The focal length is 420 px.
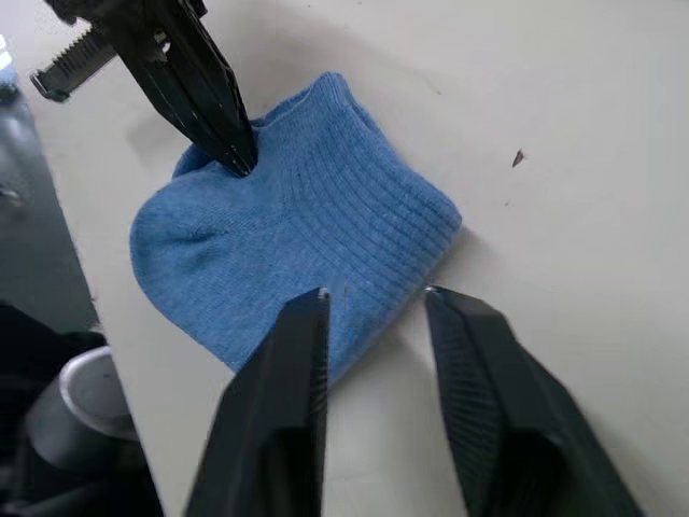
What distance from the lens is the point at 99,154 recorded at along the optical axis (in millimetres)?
223

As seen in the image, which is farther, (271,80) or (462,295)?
(271,80)

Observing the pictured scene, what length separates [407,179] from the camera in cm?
12.6

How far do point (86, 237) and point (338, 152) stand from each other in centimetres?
13.6

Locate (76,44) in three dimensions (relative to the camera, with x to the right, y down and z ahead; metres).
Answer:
(-0.114, -0.090, 0.177)

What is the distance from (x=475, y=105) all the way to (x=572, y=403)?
12.0 centimetres

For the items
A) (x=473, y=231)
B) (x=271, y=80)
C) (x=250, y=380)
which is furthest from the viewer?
(x=271, y=80)

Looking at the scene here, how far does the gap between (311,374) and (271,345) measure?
0.41 inches

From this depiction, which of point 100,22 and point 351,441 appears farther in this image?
point 100,22

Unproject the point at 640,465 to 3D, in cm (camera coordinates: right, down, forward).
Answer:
(6.7, 4.8, 9.5)

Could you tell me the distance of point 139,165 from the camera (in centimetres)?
20.8

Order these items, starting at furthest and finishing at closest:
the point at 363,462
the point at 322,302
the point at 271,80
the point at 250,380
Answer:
the point at 271,80 > the point at 363,462 > the point at 322,302 > the point at 250,380

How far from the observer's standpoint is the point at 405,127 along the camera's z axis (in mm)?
163

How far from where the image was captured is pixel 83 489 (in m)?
0.279

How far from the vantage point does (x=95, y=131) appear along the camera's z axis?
23.4cm

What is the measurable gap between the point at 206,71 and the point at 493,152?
11.1 centimetres

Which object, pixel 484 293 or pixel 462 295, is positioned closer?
pixel 462 295

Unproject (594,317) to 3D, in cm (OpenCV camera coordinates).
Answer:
(6.6, 1.6, 11.1)

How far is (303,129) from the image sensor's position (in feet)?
0.511

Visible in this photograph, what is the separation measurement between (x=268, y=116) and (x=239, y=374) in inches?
5.23

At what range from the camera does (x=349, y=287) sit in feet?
0.415

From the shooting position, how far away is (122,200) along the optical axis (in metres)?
0.200

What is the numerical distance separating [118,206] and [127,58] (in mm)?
72
